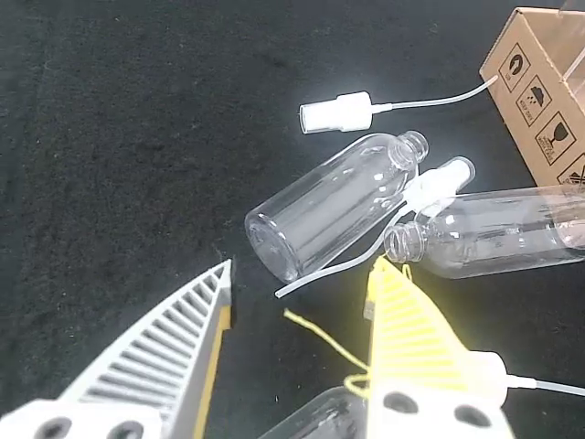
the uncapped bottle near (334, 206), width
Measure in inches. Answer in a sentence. The uncapped bottle near (334, 206) is approximately 1.6 inches in width.
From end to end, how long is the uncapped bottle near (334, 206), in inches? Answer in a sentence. Measured along its longest side, the uncapped bottle near (334, 206) is about 4.4 inches.
